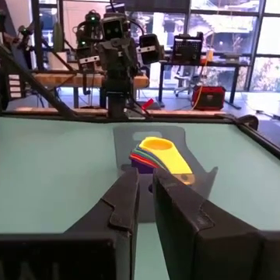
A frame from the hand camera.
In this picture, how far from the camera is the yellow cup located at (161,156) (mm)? It's roughly 380 mm from the lens.
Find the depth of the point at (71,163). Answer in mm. 501 mm, roughly.
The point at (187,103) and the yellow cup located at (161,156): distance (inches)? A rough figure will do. Roughly 155 in in a straight line.
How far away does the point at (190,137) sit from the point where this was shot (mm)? I'd estimate 679 mm.
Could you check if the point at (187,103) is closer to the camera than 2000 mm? no
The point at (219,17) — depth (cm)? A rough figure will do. Roughly 431 cm from the viewpoint.
